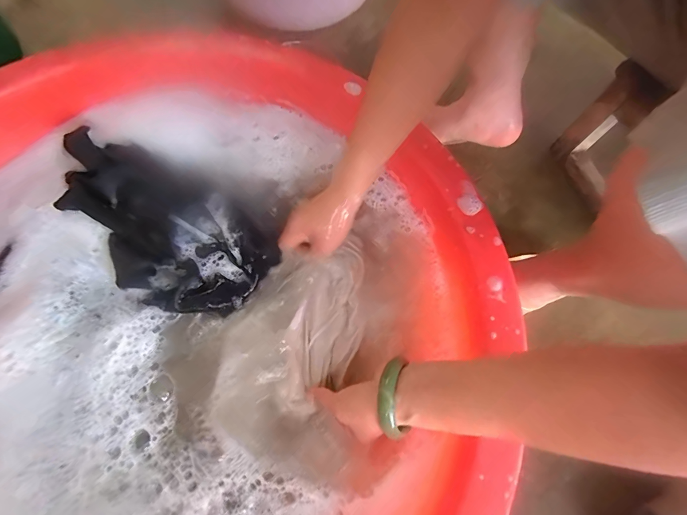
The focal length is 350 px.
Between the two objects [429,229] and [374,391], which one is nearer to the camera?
[374,391]

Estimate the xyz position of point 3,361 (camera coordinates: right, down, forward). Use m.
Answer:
(-0.346, 0.106, 0.359)

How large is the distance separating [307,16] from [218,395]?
2.160 ft

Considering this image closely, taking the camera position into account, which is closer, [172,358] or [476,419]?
[476,419]

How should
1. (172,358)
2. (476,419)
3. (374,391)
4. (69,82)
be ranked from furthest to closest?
(69,82) > (172,358) > (374,391) > (476,419)

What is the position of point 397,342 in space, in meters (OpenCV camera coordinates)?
(0.059, 0.092, 0.384)

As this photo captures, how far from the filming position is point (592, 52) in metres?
0.62

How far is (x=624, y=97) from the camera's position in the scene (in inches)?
17.83

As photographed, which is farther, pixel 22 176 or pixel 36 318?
pixel 22 176

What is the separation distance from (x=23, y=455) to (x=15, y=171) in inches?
12.53

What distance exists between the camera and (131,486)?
33.2 cm

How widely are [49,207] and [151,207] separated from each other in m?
0.12

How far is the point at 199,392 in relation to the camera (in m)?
0.36

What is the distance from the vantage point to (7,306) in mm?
379

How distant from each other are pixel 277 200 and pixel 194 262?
12.2cm

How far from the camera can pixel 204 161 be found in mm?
437

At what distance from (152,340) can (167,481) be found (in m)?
0.14

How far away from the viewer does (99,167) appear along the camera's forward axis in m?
0.40

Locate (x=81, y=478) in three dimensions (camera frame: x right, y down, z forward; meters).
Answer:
(-0.250, 0.211, 0.336)

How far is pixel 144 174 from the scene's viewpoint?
415mm

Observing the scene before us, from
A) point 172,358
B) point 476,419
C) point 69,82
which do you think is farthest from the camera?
point 69,82

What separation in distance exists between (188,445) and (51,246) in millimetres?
273

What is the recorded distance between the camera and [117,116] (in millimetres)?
436
